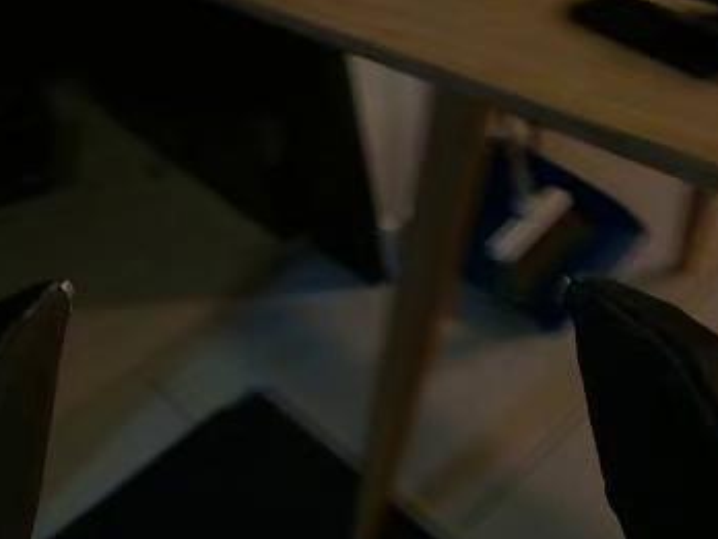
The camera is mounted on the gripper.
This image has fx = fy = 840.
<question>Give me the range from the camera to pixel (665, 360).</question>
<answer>It's roughly 9.3 cm from the lens.</answer>
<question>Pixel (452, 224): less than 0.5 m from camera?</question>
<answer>Nope</answer>
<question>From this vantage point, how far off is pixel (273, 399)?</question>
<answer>About 122.6 cm.</answer>
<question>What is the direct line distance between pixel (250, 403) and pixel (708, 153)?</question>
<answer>98.4 cm</answer>
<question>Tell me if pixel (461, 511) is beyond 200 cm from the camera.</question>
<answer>Nope</answer>
